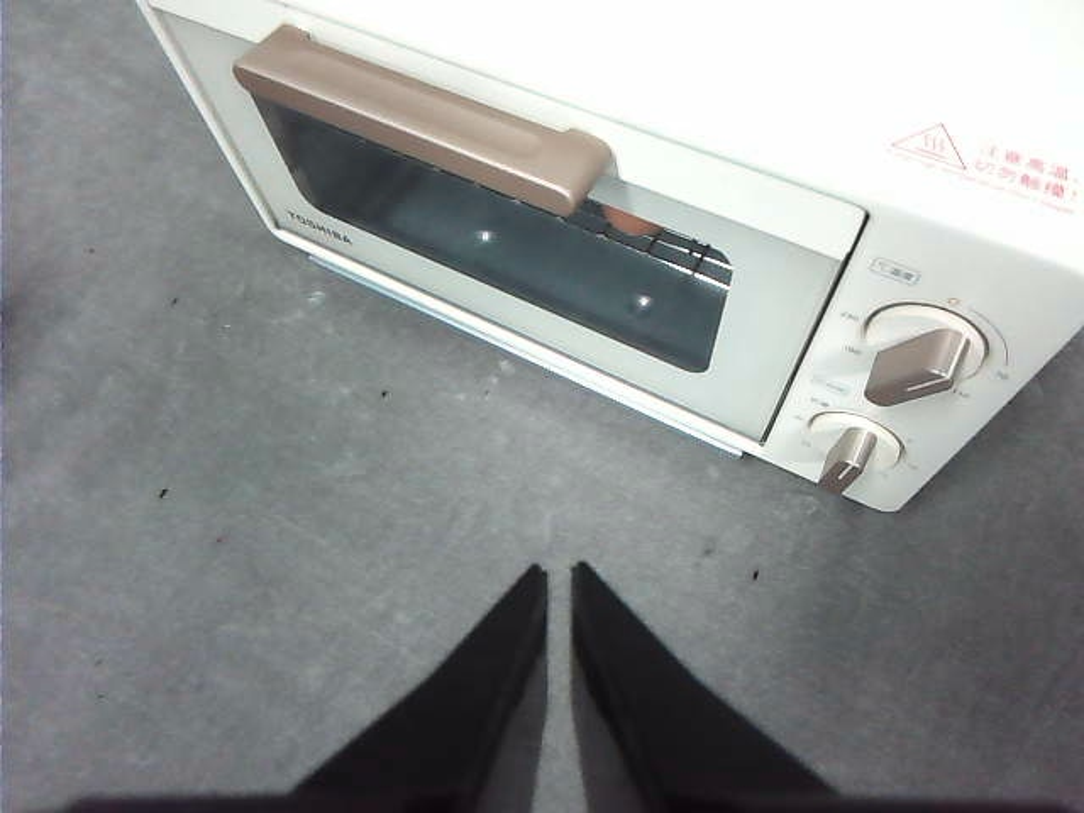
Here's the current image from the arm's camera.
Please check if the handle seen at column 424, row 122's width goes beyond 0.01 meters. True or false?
true
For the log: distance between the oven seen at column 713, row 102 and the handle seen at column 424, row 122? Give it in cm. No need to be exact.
roughly 9 centimeters
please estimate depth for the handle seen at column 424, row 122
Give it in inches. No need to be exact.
roughly 10 inches
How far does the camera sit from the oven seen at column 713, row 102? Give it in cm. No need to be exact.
roughly 23 centimeters
